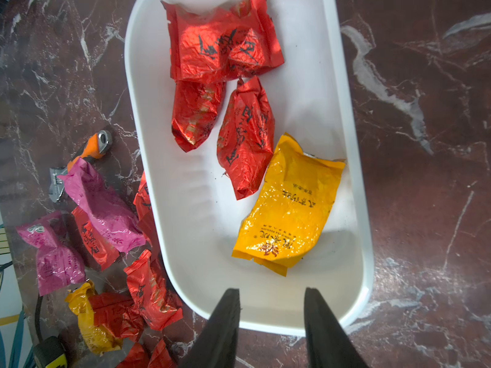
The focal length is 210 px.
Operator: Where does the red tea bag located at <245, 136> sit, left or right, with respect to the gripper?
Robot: left
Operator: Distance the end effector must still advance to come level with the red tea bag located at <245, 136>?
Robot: 3.9 inches
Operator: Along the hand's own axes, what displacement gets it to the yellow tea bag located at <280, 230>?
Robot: right 0.3 inches, down 0.8 inches and forward 2.8 inches
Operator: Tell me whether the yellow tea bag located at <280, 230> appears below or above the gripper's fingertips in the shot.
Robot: above
